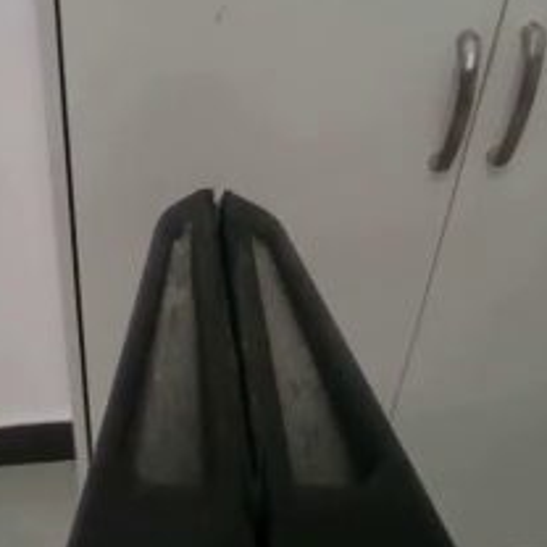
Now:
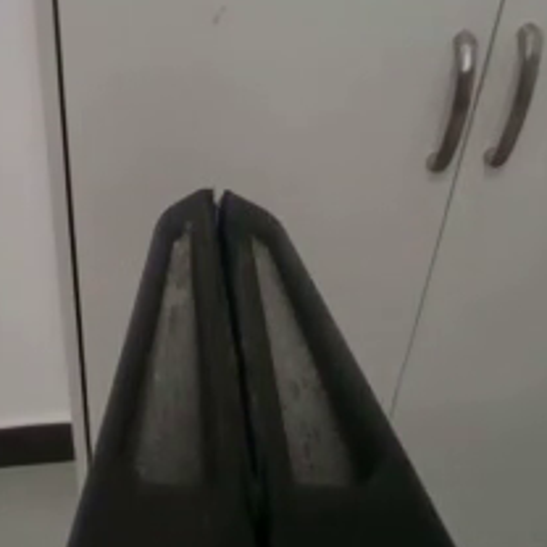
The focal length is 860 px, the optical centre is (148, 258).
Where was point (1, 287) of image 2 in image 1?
[1, 286]
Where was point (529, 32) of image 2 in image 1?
[533, 31]
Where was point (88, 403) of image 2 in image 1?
[88, 402]
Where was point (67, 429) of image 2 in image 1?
[67, 428]
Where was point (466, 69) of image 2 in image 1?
[469, 68]
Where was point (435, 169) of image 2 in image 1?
[437, 169]
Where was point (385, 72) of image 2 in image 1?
[387, 72]
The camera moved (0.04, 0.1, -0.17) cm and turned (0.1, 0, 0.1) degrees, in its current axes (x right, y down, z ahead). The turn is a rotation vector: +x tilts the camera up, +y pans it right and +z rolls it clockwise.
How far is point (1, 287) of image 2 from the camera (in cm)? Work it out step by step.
Match in image 1: (1, 286)
Lens distortion: small
Without the rotation = (1, 286) rotated by (-0.1, 0, -0.1) degrees = (1, 288)
Disparity in y = 288 - 287 = 1 px, too small to triangulate
Depth by eye ≈ 85.6 cm
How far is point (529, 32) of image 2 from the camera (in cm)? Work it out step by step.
Match in image 1: (533, 31)
Lens distortion: small
Without the rotation = (533, 31) rotated by (-0.1, 0, -0.1) degrees = (532, 32)
Disparity in x = 532 - 529 = 3 px, too small to triangulate
Depth by eye ≈ 44.8 cm
